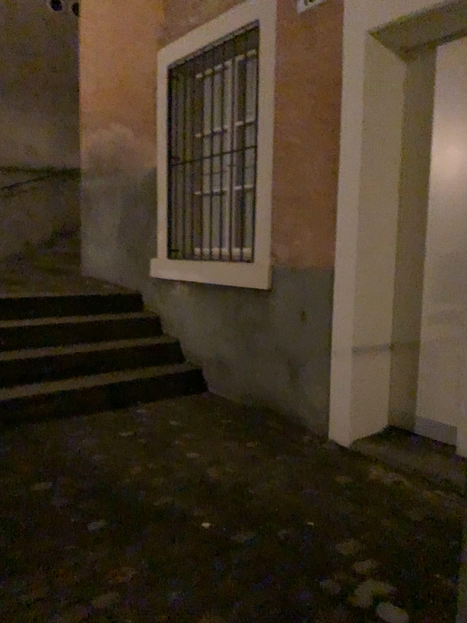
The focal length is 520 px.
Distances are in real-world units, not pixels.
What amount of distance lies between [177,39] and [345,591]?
3.72 m

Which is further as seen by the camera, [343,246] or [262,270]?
[262,270]

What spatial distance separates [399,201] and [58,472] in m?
2.10

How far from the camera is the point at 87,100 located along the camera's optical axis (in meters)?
4.61

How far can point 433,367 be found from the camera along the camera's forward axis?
266cm

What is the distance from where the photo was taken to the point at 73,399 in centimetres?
315

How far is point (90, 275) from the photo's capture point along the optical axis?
471 cm

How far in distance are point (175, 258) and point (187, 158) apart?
0.77m

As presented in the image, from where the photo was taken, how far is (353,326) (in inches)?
106

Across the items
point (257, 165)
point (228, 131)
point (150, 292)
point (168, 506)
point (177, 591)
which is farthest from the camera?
point (150, 292)

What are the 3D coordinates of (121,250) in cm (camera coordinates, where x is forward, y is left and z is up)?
(452, 96, 47)

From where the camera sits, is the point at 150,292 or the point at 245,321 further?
the point at 150,292

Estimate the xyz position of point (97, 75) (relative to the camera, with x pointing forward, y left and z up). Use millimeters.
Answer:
(4535, 1178, 1995)

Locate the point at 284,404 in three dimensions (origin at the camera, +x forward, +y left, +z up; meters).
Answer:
(3.07, -0.31, -0.59)

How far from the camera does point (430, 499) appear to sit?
2127 mm

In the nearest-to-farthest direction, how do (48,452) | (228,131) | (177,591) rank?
(177,591) < (48,452) < (228,131)

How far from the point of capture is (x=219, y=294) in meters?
3.51

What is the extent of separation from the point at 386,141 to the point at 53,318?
2.53 meters

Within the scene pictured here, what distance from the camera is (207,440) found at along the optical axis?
107 inches

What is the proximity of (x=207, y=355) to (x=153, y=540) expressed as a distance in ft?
6.41

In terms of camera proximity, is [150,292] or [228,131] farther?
[150,292]

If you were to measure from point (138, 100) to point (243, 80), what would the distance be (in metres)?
1.30

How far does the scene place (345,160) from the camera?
2584 mm
